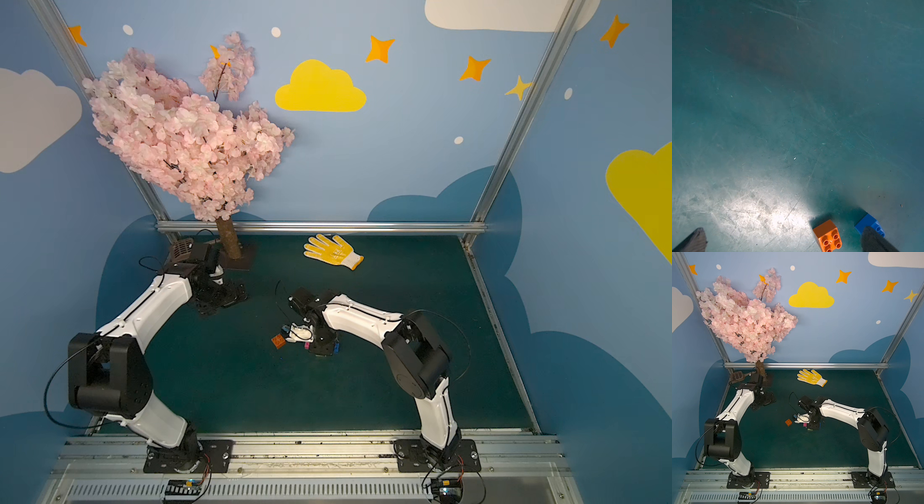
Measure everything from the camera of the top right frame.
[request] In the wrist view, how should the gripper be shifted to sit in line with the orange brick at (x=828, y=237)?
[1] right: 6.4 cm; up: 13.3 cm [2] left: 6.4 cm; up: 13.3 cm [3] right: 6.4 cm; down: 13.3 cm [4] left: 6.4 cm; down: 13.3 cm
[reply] [3]
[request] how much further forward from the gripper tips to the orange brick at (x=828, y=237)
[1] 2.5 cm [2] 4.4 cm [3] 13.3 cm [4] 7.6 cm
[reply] [4]
